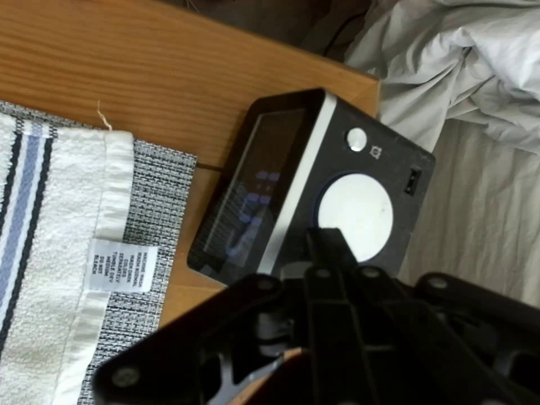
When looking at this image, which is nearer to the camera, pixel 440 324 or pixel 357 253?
pixel 440 324

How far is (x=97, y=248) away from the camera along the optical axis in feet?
0.643

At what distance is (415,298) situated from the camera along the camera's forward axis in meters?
0.116

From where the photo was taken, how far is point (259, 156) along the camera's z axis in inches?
7.64

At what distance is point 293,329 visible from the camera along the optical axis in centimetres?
12.5

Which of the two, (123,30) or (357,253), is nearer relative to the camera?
(357,253)

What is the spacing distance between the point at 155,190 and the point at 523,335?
0.166 metres

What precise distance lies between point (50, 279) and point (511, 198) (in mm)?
439

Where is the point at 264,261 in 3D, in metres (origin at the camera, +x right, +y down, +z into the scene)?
(-0.003, 0.024, 0.168)

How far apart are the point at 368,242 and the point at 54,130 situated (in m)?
0.152

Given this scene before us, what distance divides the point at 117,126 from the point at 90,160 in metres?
0.022

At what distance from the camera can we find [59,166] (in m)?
0.190

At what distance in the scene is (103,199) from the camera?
198 millimetres

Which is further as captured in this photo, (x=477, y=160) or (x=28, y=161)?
(x=477, y=160)

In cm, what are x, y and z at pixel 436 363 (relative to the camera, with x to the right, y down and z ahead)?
(3.3, 3.2, 8.3)

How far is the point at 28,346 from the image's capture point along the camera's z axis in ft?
0.606

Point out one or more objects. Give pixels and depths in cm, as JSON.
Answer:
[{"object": "big round btn", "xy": [356, 211], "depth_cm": 17.8}, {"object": "towel", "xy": [73, 214], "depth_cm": 19.3}]

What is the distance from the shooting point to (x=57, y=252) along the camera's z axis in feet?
0.625
